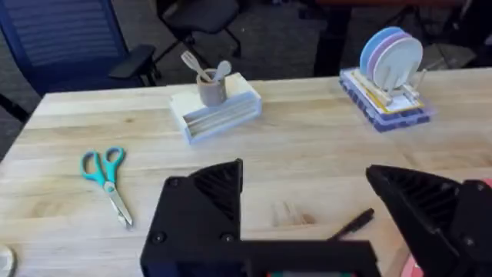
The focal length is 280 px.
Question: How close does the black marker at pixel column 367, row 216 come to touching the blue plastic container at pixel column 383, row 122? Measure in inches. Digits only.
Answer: 7.5

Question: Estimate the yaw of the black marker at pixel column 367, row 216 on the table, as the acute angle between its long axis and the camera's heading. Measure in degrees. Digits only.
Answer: 59

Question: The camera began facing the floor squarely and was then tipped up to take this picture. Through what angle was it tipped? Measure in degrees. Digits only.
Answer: 41

